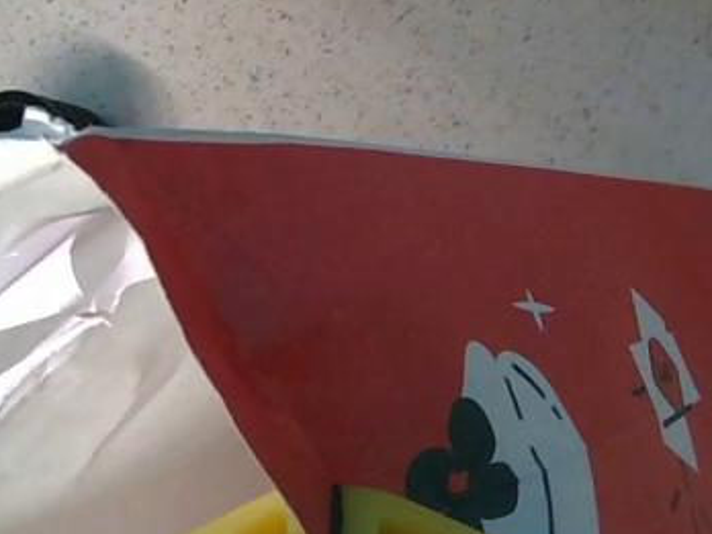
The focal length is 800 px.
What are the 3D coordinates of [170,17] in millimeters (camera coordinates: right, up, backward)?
(-102, 138, -433)

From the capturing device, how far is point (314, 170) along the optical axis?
0.118 m

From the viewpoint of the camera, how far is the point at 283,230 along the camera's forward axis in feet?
0.351

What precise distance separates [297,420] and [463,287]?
4.7cm

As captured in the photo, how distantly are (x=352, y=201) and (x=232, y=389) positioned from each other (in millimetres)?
44

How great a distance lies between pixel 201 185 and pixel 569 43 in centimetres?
29.8

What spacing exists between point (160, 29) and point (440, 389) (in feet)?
1.218

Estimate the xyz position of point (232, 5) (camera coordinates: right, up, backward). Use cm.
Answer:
(-6.6, 14.0, -41.9)

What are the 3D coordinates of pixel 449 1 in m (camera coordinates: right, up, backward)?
(0.044, 0.127, -0.379)

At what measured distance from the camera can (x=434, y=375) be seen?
0.118m

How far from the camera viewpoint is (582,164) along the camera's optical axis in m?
0.359

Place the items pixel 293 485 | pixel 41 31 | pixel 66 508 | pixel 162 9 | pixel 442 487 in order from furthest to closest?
pixel 41 31 > pixel 162 9 > pixel 66 508 > pixel 442 487 > pixel 293 485

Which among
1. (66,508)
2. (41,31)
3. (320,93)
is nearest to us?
(66,508)

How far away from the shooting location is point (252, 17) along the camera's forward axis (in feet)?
1.363

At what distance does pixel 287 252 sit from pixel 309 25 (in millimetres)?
322

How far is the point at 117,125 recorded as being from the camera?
1.460ft

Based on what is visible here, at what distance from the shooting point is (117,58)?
1.461 feet

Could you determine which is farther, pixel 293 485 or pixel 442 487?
pixel 442 487

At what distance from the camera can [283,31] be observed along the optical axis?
1.342 feet

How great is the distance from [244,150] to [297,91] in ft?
1.007

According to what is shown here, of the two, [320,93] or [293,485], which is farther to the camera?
[320,93]

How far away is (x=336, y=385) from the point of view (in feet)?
0.337

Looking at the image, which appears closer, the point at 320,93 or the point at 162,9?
the point at 320,93
